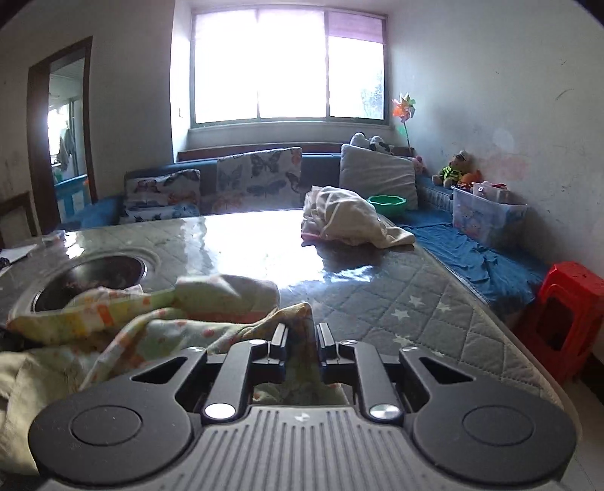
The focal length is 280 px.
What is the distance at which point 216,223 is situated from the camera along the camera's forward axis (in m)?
0.638

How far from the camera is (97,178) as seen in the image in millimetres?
1848

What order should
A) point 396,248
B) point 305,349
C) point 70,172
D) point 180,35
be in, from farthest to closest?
1. point 70,172
2. point 180,35
3. point 396,248
4. point 305,349

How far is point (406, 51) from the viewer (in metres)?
2.015

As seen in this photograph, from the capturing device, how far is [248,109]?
2514mm

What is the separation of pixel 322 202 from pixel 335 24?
288.5cm

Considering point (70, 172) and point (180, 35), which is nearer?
point (180, 35)

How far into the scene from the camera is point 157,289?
0.368 m

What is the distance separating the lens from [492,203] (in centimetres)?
114.1

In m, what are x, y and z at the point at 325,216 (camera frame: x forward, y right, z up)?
(0.503, 0.044, 0.079)

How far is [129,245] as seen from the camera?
528 mm

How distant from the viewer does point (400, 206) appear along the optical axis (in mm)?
1622

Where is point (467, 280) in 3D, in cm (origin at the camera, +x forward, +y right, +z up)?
(93.7, 63.4, -7.8)

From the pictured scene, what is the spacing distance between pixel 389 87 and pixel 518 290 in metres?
2.595

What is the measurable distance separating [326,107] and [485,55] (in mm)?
1729

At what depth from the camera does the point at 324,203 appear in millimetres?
548

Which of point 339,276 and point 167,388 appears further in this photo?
point 339,276

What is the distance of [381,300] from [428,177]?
6.675 feet

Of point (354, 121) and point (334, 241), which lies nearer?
point (334, 241)

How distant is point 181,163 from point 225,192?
466 mm

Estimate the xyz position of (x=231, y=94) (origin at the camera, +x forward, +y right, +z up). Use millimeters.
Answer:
(2424, -708, 1679)

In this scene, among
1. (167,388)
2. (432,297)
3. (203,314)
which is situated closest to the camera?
(167,388)

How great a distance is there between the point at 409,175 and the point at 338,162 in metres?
0.542
